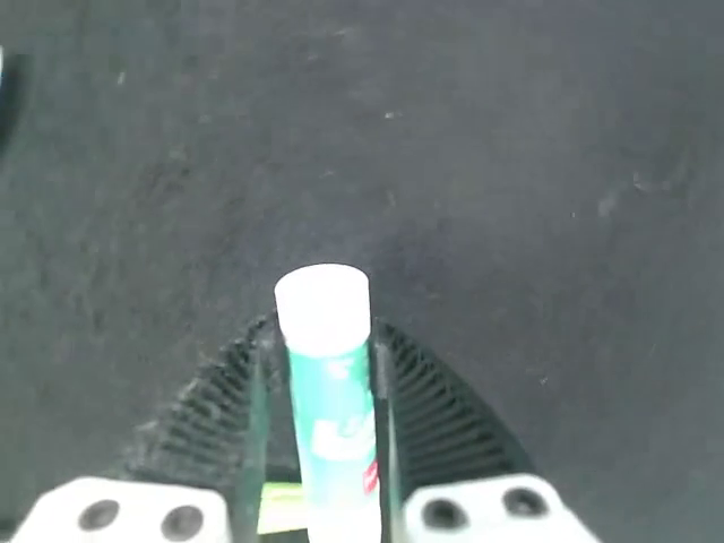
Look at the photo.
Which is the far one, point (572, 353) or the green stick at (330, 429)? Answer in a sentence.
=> Of point (572, 353) and the green stick at (330, 429), the one farther from the camera is point (572, 353).
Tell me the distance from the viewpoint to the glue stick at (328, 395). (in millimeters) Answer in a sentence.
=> The estimated depth of the glue stick at (328, 395) from the camera is 125 millimeters.
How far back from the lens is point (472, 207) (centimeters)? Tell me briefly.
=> Measured from the camera, point (472, 207) is 15.8 centimeters away.
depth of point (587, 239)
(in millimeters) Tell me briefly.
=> Point (587, 239) lies at roughly 165 millimeters from the camera.
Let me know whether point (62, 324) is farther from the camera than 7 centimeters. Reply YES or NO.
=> YES
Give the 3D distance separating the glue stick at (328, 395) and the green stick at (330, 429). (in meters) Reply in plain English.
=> Straight-line distance, the glue stick at (328, 395) to the green stick at (330, 429): 0.011 meters.
